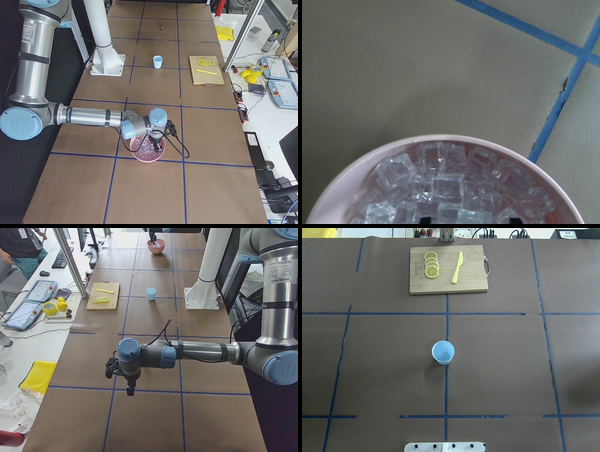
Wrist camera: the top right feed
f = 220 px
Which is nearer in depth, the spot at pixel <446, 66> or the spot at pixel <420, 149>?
The spot at pixel <420, 149>
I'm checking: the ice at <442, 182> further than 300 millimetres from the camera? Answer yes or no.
No
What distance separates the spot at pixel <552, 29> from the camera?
Roughly 230 millimetres
